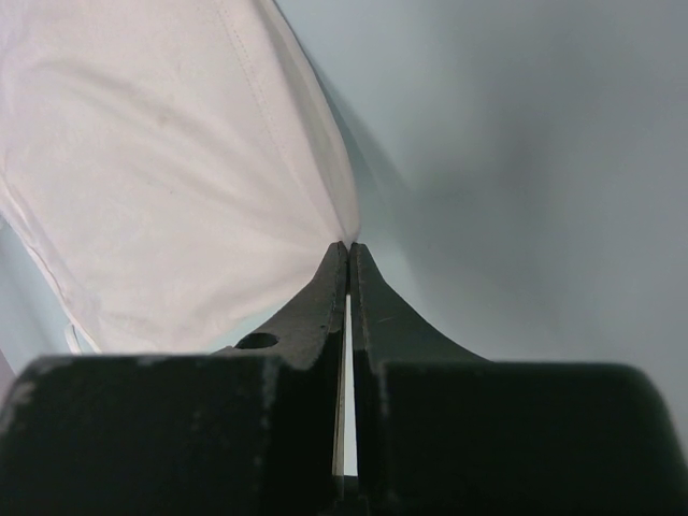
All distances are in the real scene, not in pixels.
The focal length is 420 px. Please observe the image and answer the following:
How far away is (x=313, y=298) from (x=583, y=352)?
0.363 feet

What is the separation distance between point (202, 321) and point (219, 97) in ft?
0.445

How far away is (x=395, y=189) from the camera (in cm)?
17.3

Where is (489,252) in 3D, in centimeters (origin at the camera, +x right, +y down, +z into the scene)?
(5.9, -0.5, 15.7)

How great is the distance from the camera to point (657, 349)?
13.3 centimetres

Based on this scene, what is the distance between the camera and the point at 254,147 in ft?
0.638

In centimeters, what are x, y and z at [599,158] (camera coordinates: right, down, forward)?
(8.7, -3.6, 13.0)

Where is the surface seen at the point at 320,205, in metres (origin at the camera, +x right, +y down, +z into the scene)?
(-0.008, -0.026, 0.179)

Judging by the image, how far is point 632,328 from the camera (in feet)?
0.445

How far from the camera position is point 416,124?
16.1 cm

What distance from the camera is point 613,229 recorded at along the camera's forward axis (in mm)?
132

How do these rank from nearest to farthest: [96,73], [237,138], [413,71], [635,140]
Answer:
[635,140] < [413,71] < [237,138] < [96,73]

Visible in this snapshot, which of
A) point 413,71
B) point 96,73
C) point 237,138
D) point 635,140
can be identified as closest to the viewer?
point 635,140

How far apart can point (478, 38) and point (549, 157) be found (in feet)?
0.163

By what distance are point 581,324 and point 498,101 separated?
87 mm

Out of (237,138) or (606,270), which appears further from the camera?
(237,138)

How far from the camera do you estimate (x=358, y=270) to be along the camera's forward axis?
11.7 centimetres

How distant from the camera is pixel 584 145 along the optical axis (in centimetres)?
13.2

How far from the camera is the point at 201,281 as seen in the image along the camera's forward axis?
247 mm

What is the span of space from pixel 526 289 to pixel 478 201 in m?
0.038

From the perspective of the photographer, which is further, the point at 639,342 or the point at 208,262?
the point at 208,262

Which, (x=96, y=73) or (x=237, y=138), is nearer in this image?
(x=237, y=138)

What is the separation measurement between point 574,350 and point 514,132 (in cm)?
8.4
